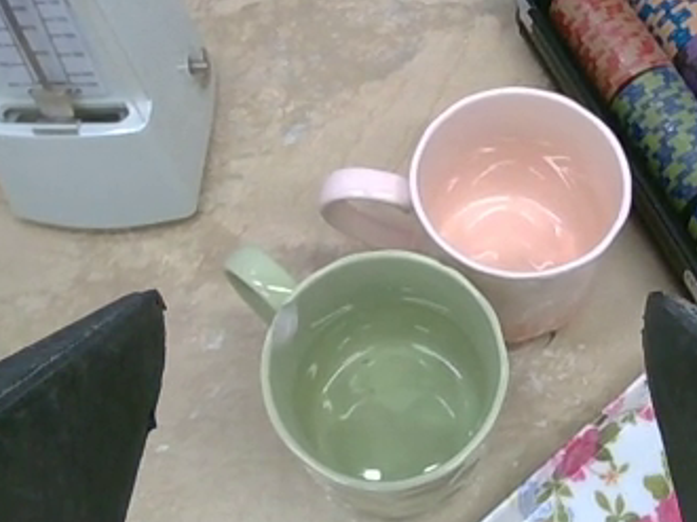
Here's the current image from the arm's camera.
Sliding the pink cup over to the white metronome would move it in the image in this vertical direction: up.
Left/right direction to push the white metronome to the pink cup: right.
